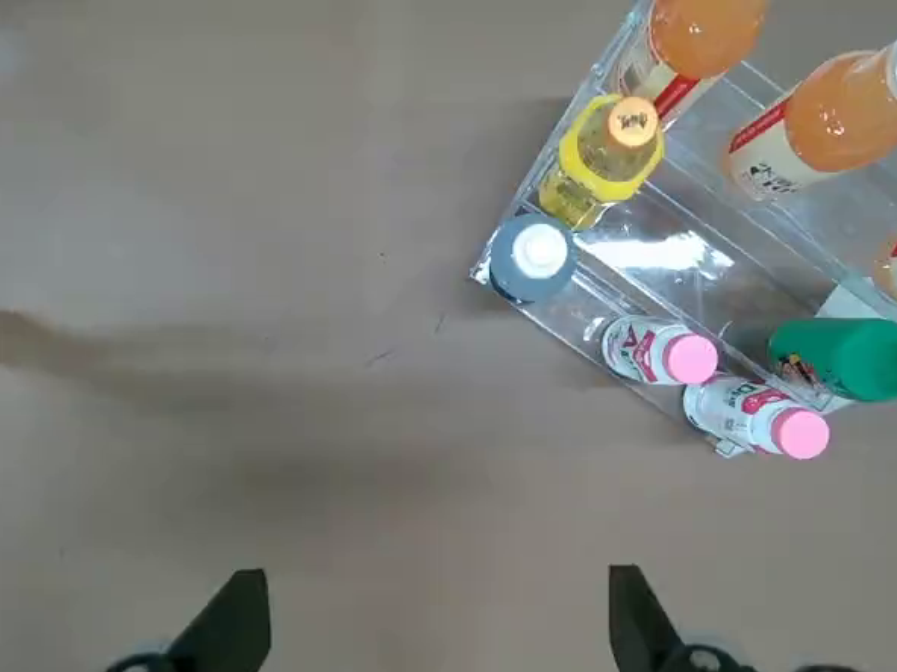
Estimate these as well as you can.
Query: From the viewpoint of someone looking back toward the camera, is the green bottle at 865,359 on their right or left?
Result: left
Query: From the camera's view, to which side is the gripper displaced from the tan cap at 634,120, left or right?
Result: left
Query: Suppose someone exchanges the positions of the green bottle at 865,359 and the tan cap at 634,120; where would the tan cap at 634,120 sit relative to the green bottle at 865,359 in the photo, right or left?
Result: right
